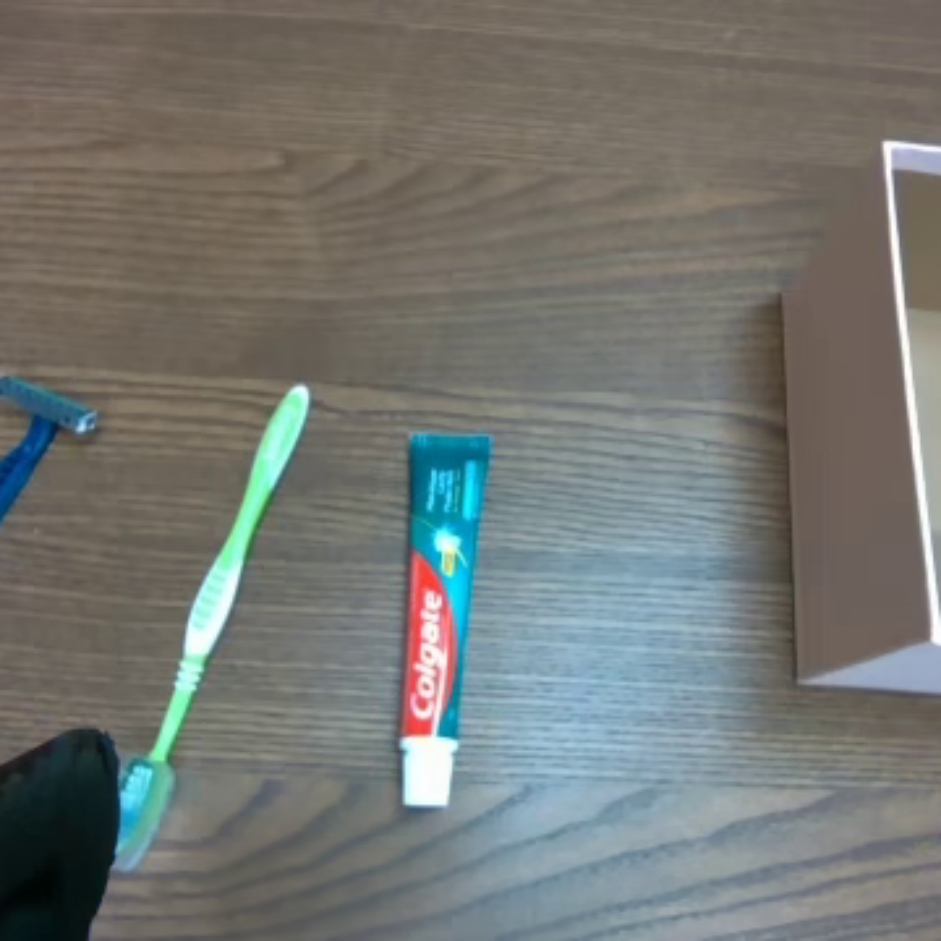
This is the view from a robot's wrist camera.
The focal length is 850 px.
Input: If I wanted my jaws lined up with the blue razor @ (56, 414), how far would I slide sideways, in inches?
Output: The side offset from the fingertips to the blue razor @ (56, 414) works out to 7.5 inches left.
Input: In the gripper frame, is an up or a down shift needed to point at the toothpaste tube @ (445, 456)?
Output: In the gripper's own frame, the vertical direction toward the toothpaste tube @ (445, 456) is down.
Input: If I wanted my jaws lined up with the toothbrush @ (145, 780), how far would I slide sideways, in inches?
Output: The side offset from the fingertips to the toothbrush @ (145, 780) works out to 5.5 inches left.
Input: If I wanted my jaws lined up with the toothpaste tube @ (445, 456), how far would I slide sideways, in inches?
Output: The side offset from the fingertips to the toothpaste tube @ (445, 456) works out to 1.5 inches left.
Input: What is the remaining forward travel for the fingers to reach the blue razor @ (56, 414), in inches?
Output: Moving straight along its axis, the tool tip reaches the level of the blue razor @ (56, 414) after 9.5 inches.
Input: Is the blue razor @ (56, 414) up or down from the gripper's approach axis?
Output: For pointing at the blue razor @ (56, 414), the required vertical shift in the gripper's own frame is down.
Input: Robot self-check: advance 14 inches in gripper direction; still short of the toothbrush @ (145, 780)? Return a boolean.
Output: false
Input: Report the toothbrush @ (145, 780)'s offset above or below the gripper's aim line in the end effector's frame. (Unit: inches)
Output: Aligning the fingers with the toothbrush @ (145, 780), as seen in the wrist camera, takes a vertical move of 6.2 inches down.
